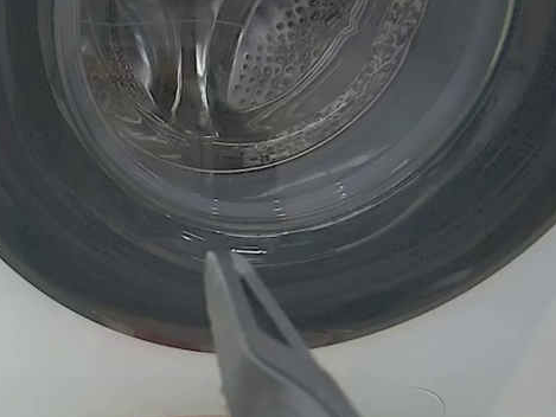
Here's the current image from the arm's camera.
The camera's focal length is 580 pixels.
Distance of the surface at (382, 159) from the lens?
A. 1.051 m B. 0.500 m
B
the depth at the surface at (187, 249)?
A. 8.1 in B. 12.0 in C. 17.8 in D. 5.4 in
C
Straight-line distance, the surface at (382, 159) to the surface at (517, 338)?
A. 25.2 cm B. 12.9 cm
A
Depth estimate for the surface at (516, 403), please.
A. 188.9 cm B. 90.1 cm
B
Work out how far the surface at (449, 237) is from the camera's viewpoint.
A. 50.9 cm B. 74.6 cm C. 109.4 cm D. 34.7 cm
A
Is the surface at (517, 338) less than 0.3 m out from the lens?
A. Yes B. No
B
